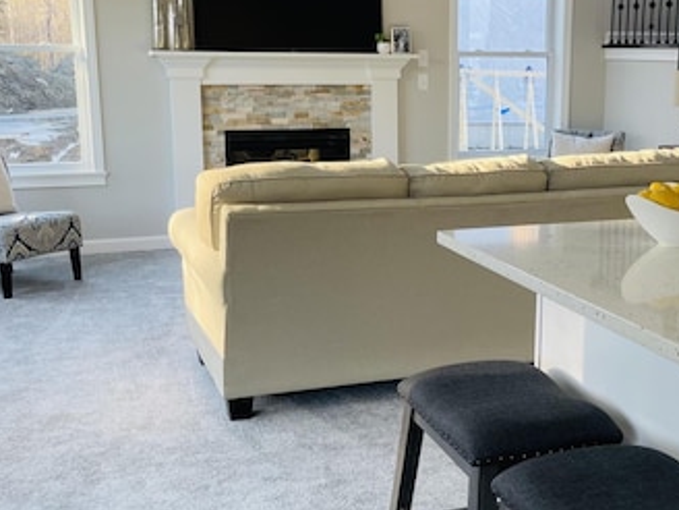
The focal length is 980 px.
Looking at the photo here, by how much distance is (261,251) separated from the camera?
377 centimetres

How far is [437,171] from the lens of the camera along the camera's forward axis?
155 inches

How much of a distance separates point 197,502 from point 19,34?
464 cm

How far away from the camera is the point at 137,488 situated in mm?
3405

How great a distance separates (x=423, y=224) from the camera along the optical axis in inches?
153

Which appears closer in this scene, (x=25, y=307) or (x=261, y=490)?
(x=261, y=490)

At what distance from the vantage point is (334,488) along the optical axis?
3340mm

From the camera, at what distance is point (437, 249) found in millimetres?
3938

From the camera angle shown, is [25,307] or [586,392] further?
[25,307]

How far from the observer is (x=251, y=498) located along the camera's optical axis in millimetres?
3293

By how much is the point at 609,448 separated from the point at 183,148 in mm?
5583

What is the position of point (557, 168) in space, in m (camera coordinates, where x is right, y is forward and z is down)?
(0.91, 4.05, -0.36)

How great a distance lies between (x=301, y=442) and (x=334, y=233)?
2.63ft

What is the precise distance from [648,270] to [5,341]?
12.6 ft

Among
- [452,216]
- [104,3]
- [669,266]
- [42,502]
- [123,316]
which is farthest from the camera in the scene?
[104,3]

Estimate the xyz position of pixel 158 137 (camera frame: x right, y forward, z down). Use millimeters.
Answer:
(-1269, 7182, -831)

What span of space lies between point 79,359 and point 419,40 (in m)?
3.96

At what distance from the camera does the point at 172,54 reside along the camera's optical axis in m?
6.94

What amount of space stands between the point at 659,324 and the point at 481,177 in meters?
2.31

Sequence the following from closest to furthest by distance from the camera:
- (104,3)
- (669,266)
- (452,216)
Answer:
(669,266) → (452,216) → (104,3)

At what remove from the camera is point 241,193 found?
3748mm

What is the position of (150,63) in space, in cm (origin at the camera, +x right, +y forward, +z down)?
(-131, 706, -134)

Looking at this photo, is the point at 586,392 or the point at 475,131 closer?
the point at 586,392
